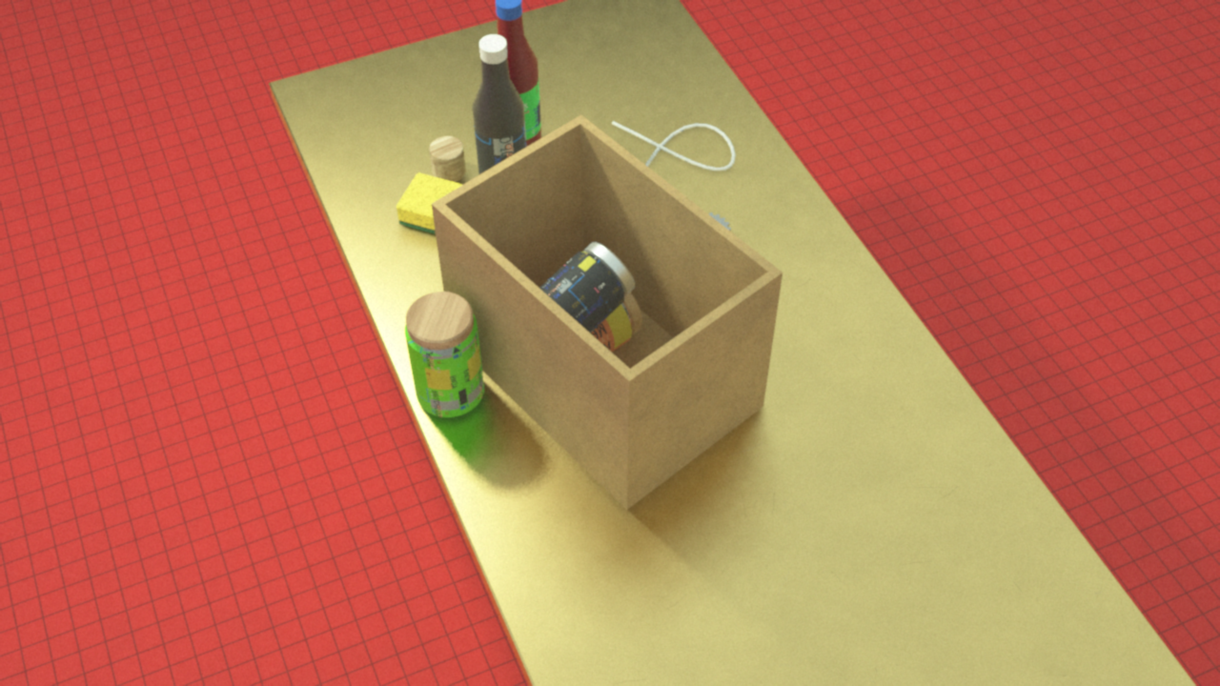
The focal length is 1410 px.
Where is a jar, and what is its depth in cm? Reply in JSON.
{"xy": [444, 353], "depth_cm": 143.7}
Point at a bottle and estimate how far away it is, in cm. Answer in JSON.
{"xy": [497, 108], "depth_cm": 160.6}
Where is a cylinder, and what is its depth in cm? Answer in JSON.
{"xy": [448, 158], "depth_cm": 171.9}
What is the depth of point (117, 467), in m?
2.280
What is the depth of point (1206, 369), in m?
2.406
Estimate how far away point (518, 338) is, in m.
1.435
